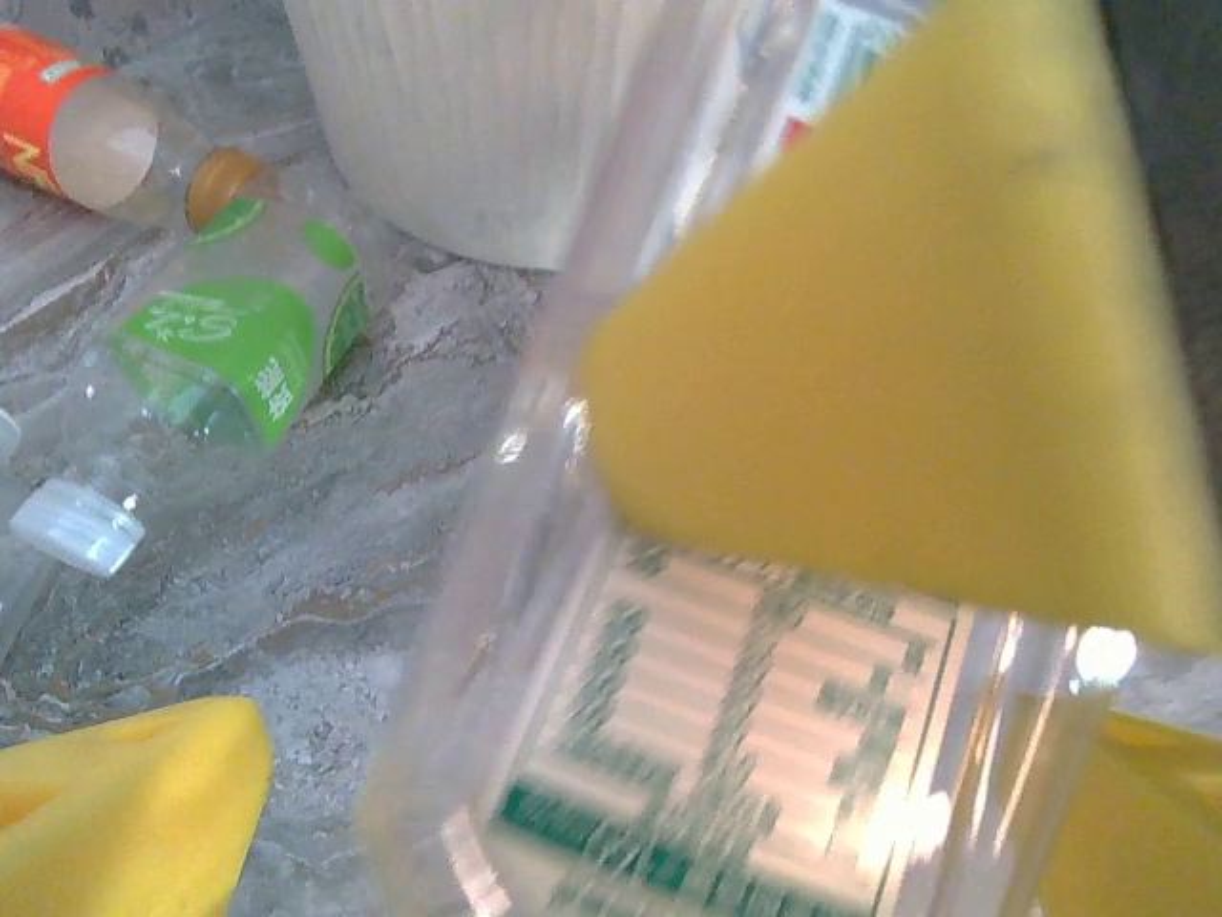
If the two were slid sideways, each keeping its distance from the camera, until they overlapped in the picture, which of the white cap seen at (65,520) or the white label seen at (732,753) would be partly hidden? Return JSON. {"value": "the white cap"}
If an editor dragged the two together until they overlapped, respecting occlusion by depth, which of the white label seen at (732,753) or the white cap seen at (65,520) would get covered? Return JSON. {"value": "the white cap"}
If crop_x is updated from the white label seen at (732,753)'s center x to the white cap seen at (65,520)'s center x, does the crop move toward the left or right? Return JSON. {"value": "left"}
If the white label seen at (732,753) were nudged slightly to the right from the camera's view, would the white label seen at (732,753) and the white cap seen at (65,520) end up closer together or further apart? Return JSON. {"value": "further apart"}
